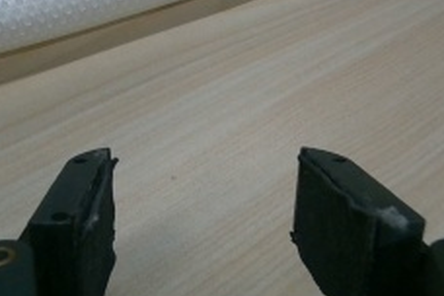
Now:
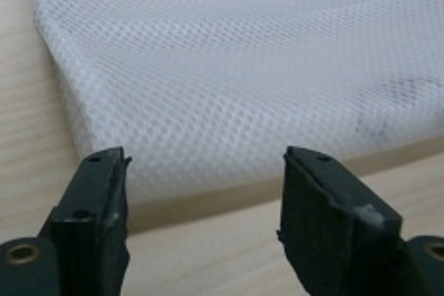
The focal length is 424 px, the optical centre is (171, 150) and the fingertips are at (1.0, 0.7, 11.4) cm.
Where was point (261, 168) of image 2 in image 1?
[49, 23]
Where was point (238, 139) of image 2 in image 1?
out of view
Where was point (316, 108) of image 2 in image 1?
out of view
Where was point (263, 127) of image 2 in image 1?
out of view
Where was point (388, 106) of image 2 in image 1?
out of view
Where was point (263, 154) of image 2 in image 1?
[47, 8]
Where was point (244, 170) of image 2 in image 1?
[26, 27]
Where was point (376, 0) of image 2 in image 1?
out of view
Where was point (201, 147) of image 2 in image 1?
out of view
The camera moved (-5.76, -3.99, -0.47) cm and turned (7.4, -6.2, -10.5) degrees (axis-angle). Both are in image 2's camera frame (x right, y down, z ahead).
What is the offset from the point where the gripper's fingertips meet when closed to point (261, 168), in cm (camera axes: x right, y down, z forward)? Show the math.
In image 1: (49, 23)
Lens distortion: small
With the camera's turn undone = (49, 23) rotated by (-7.4, 6.2, 10.5) degrees = (119, 68)
Disparity in x = 119 - 261 = -142 px
Pixels from centre = 119 - 171 = -52 px
Depth = (focal length * move right - pixels from centre * move ahead) / disparity = (424 * (-5.76) - (-52) * (-0.47)) / (-142) = (-2442.24 - 24.44) / (-142) = -2466.68 / (-142) = 17.4 cm
Right of the camera = (x - centre x) * depth / focal length = (261 - 171) * 17.4 / 424 = 3.7 cm
Down from the camera = (y - centre y) * depth / focal length = (168 - 150) * 17.4 / 424 = 0.7 cm
Offset = (right, down, depth) - fingertips = (3.7, 0.7, 17.4) - (1.0, 0.7, 11.4) = (2.7, 0.0, 6.0) cm
If I closed now, would that point be between the fingertips? no
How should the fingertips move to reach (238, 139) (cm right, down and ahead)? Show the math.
In image 1: out of view, so can't triangulate
Depth by eye: about 16.9 cm
Right of the camera = (x - centre x) * depth / focal length = (238 - 171) * 16.9 / 424 = 2.7 cm
Down from the camera = (y - centre y) * depth / focal length = (139 - 150) * 16.9 / 424 = -0.4 cm
Offset = (right, down, depth) - fingertips = (2.7, -0.4, 16.9) - (1.0, 0.7, 11.4) = (1.7, -1.1, 5.5) cm
If I closed now, would that point be between the fingertips? no
